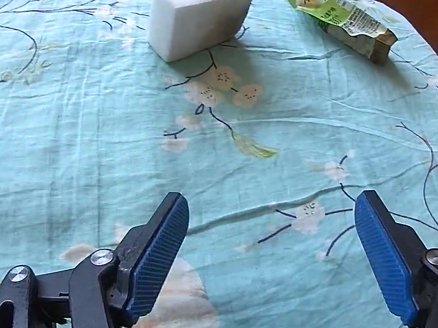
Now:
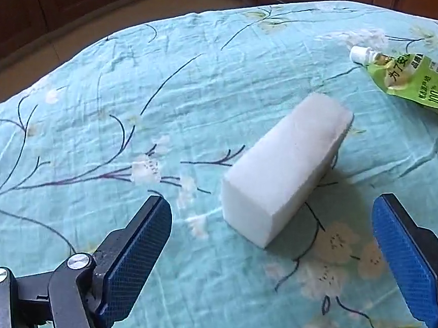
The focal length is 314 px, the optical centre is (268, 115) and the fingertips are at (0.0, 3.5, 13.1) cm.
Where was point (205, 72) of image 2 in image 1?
out of view
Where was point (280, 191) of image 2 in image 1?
[184, 0]
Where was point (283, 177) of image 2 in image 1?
out of view
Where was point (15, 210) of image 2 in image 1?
[1, 23]
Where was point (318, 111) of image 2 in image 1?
out of view
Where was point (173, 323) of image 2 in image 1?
[84, 94]
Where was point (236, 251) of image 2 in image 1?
[147, 60]
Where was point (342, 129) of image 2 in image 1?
out of view
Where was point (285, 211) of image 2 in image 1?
[186, 15]
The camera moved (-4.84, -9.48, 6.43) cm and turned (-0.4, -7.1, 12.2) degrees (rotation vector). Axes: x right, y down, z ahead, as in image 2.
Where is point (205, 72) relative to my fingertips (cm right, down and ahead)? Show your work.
In image 1: out of view, so can't triangulate
Depth ≈ 24.2 cm
Right of the camera = (x - centre x) · depth / focal length = (205 - 268) · 24.2 / 314 = -4.9 cm
Down from the camera = (y - centre y) · depth / focal length = (72 - 115) · 24.2 / 314 = -3.3 cm
From the fingertips = (right, down, depth) - fingertips = (-4.9, -3.3, 24.2) - (0.0, 3.5, 13.1) = (-4.9, -6.8, 11.1) cm
Between the fingers? no
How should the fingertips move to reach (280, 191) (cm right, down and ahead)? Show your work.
In image 1: (184, 0)
Lens distortion: large, but it mostly cancels out here
Without the rotation = (184, 0) rotated by (0.4, 7.1, -12.2) degrees = (202, 17)
Disparity in y = 17 - 191 = -174 px
Pixels from centre = 17 - 115 = -98 px
Depth = (focal length · move down - pixels from centre · move ahead) / disparity = (314 · (-9.48) - (-98) · 6.43) / (-174) = (-2976.72 - (-630.14)) / (-174) = -2346.58 / (-174) = 13.5 cm
Right of the camera = (x - centre x) · depth / focal length = (280 - 268) · 13.5 / 314 = 0.5 cm
Down from the camera = (y - centre y) · depth / focal length = (191 - 115) · 13.5 / 314 = 3.3 cm
From the fingertips = (right, down, depth) - fingertips = (0.5, 3.3, 13.5) - (0.0, 3.5, 13.1) = (0.5, -0.2, 0.4) cm
Between the fingers? yes
